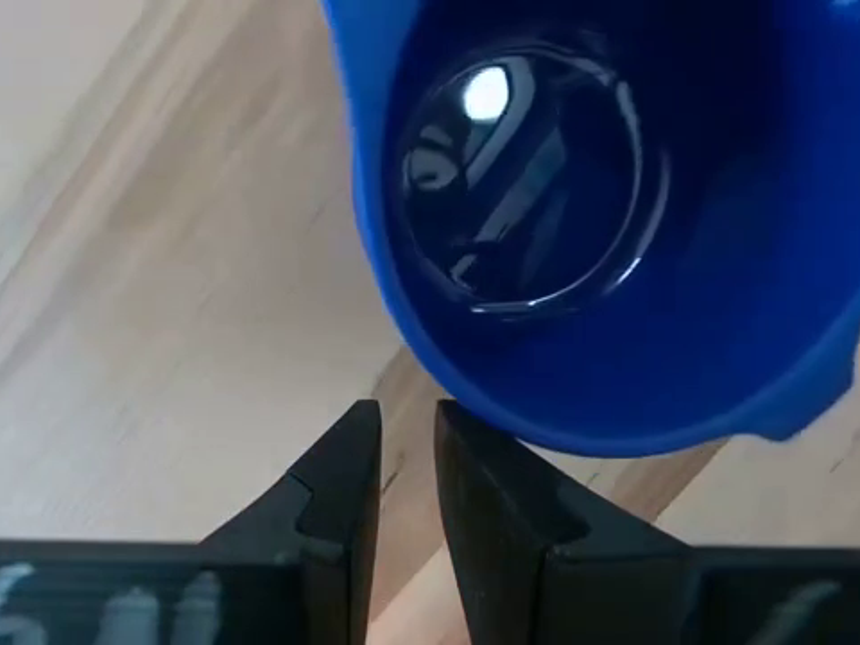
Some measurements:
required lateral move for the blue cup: Right.
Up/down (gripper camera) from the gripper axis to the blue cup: Up.
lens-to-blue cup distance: 10.8 centimetres.
